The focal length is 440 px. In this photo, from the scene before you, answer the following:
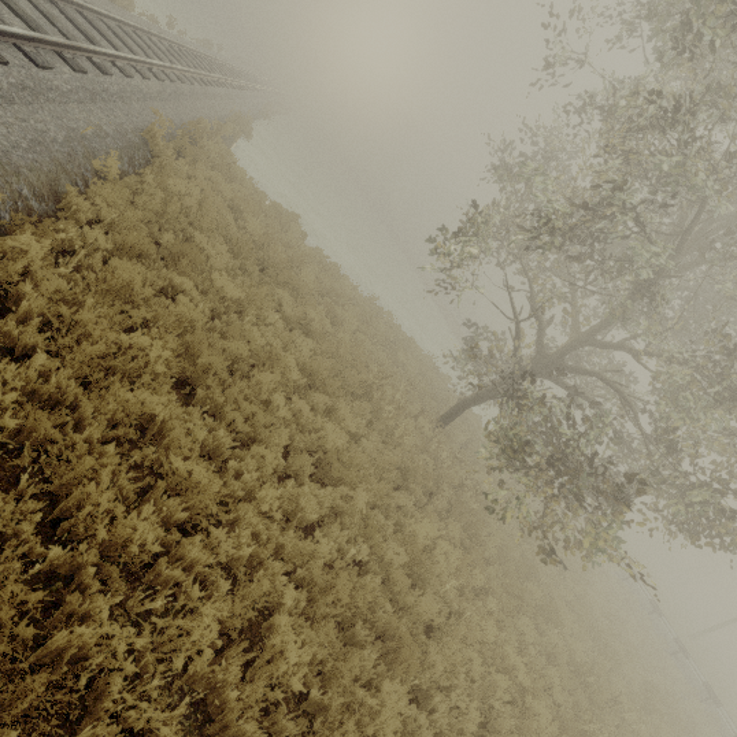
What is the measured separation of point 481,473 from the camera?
14.4 metres

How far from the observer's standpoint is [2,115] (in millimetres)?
5798

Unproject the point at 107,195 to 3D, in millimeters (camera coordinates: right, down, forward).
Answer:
(-4318, -2854, 7010)

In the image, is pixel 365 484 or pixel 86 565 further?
pixel 365 484

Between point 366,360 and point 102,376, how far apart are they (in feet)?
30.2

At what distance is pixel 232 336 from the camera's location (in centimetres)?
756

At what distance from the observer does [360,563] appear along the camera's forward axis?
6912 millimetres

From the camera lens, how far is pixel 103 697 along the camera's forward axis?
9.80 feet

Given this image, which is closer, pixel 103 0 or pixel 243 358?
pixel 243 358

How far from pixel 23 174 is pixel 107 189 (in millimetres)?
1531

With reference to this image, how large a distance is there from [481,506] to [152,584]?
33.8 ft

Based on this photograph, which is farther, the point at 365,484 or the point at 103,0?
the point at 103,0

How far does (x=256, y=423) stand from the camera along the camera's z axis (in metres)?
6.51

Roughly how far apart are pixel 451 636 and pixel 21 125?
10.1 meters

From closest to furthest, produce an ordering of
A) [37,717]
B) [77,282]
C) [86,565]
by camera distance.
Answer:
[37,717]
[86,565]
[77,282]

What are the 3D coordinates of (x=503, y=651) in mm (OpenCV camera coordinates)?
(2489, 5288, 8269)

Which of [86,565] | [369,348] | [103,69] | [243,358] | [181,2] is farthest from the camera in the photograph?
[181,2]

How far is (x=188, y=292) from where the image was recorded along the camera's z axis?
7529 mm

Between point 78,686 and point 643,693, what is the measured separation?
17.0 meters

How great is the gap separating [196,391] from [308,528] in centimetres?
261

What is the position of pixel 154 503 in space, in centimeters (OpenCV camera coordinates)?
(-219, 137, 430)
